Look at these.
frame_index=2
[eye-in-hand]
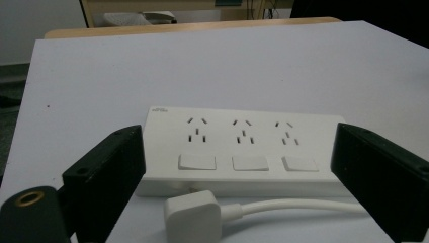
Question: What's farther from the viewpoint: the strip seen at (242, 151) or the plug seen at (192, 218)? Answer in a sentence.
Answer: The strip is the more distant one.

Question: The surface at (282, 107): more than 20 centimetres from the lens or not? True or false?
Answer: True.

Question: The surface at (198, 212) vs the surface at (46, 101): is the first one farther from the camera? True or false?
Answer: False.

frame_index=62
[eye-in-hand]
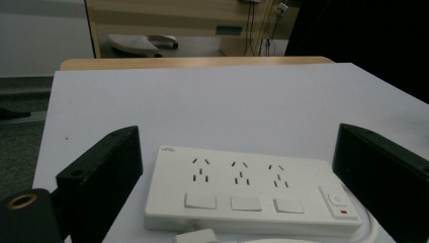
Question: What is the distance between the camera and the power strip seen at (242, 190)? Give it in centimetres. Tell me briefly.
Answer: About 22.4 centimetres.

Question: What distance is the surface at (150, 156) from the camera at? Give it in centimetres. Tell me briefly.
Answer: Depth: 27.1 centimetres.

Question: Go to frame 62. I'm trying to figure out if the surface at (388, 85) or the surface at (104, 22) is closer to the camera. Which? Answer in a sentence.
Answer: The surface at (388, 85) is closer.

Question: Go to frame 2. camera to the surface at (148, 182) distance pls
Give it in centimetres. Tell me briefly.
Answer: Approximately 16.5 centimetres.

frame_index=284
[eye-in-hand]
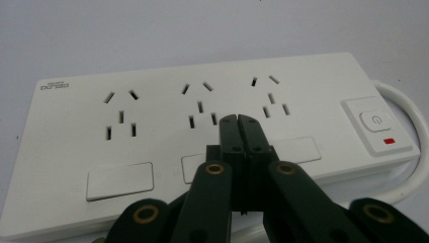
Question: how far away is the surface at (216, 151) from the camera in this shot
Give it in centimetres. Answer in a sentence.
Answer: The surface at (216, 151) sits about 8.8 centimetres away.

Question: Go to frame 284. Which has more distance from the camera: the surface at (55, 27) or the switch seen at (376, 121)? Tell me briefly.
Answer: The surface at (55, 27), I'd say.

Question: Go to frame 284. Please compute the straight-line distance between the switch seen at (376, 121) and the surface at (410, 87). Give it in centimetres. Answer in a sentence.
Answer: They're about 9.4 centimetres apart.

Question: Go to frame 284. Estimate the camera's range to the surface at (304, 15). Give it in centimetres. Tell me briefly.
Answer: Estimated at 22.3 centimetres.

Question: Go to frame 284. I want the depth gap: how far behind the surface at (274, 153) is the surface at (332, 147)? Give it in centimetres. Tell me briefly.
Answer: Around 3.6 centimetres, I think.

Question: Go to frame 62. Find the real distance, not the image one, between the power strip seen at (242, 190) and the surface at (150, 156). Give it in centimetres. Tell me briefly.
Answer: Roughly 12.1 centimetres.

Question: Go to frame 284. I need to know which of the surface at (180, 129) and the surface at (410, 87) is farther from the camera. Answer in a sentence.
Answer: The surface at (410, 87) sits farther back.

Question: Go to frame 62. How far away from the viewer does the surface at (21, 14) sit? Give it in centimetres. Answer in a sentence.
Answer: It's roughly 110.4 centimetres from the lens.

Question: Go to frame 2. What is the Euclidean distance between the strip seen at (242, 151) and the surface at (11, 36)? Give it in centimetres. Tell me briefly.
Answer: Somewhere around 153.9 centimetres.

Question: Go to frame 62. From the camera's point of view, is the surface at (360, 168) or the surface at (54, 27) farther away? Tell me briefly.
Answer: The surface at (54, 27), by depth.

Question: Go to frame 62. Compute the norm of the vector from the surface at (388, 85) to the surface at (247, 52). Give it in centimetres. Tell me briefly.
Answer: About 128.9 centimetres apart.

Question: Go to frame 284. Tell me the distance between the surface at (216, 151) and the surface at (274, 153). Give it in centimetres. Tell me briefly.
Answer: Looks like 2.3 centimetres.

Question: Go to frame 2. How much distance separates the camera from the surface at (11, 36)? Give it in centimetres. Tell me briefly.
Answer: About 115.8 centimetres from the camera.

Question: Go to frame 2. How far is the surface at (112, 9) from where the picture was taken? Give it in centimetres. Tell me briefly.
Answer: 128.5 centimetres.

